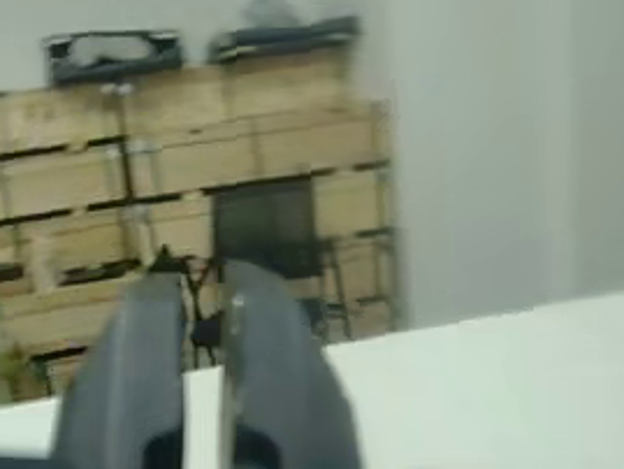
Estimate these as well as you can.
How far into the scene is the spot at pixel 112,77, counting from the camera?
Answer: The camera is 2.63 m from the spot at pixel 112,77.
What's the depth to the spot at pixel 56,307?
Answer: Estimated at 2.39 m.
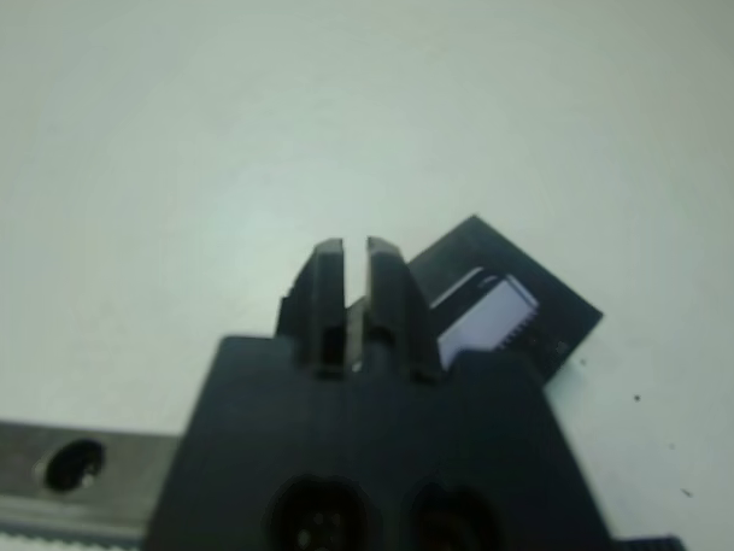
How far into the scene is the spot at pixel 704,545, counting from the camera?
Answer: The camera is 0.10 m from the spot at pixel 704,545.
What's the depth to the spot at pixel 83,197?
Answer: Estimated at 0.14 m.
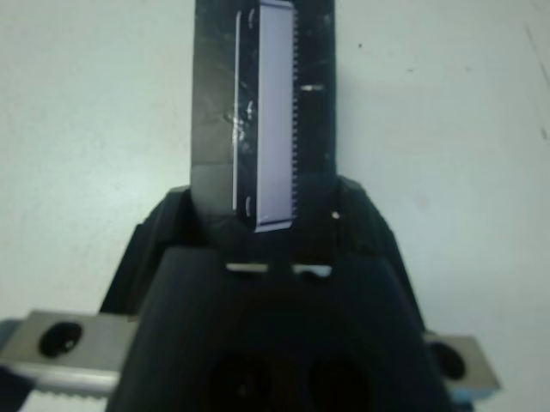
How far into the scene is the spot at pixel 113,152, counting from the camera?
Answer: The camera is 0.14 m from the spot at pixel 113,152.
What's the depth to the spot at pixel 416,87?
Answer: Estimated at 0.15 m.
